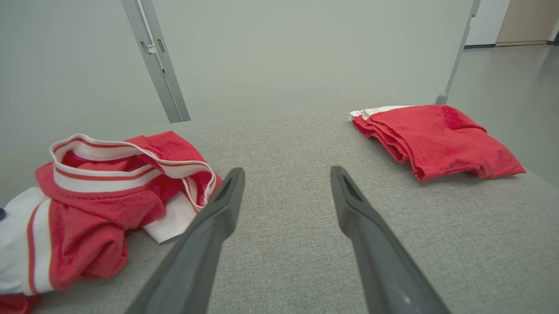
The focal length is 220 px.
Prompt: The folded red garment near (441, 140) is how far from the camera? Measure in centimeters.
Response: 25.7

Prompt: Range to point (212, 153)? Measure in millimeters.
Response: 318

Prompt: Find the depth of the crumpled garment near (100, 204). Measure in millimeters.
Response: 162

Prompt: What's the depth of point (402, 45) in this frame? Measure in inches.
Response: 27.8

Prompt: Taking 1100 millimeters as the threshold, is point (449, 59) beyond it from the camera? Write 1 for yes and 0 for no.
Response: 0

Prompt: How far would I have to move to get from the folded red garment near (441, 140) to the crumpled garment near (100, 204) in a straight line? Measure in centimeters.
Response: 35.2

